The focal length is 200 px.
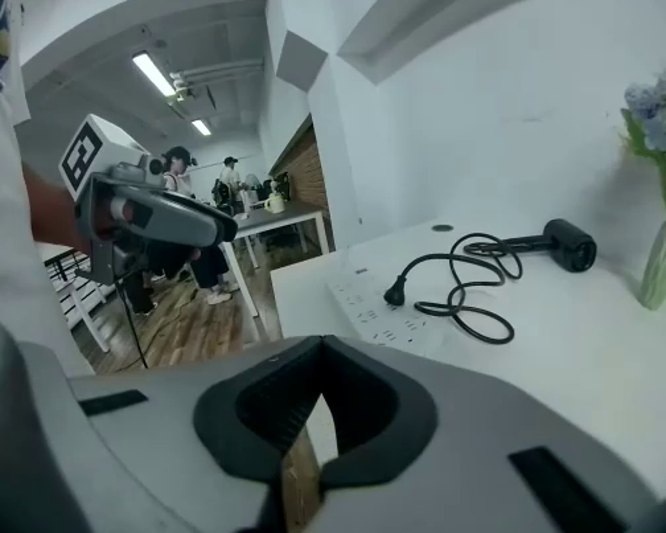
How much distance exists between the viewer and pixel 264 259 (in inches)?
117.47

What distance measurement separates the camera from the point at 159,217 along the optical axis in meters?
0.13

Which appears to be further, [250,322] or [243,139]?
[243,139]

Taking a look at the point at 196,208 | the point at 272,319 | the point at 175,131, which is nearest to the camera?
the point at 196,208

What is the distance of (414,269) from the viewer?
408 millimetres

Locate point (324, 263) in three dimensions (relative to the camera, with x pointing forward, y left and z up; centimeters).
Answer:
(51.4, 2.2, 0.6)

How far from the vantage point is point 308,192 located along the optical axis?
2458 millimetres

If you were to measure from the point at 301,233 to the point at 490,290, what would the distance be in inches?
110.64

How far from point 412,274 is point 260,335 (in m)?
1.40

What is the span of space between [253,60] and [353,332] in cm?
377.6

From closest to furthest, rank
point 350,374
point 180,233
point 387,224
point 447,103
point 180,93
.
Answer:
point 350,374 < point 180,233 < point 447,103 < point 387,224 < point 180,93

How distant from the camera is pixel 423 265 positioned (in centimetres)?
41.2

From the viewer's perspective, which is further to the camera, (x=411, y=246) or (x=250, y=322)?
(x=250, y=322)

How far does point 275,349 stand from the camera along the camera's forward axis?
90 millimetres

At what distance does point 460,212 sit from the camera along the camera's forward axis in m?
0.58

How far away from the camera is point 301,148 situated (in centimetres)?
213.0

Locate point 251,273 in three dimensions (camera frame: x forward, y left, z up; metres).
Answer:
(2.609, 1.101, -0.107)

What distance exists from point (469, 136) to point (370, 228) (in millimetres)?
563

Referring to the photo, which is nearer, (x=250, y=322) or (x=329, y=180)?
(x=329, y=180)

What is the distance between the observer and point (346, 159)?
80.3 cm

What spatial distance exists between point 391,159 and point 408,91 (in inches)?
11.82

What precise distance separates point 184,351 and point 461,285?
1869mm

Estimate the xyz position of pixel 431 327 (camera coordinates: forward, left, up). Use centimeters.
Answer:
(23.0, -11.9, -7.6)
